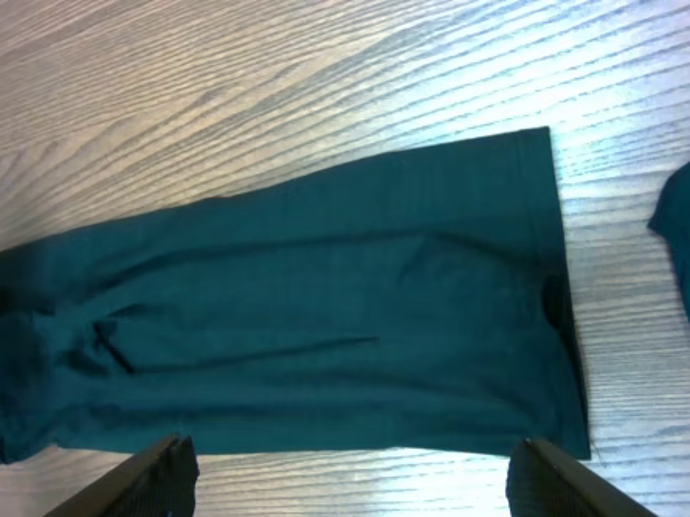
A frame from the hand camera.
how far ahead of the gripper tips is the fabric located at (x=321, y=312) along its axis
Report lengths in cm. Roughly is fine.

27 cm

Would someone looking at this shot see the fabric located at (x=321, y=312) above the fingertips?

yes

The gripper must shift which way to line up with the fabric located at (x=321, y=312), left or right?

left

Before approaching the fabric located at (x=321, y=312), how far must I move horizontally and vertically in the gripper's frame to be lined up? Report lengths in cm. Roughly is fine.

left 2 cm / down 12 cm

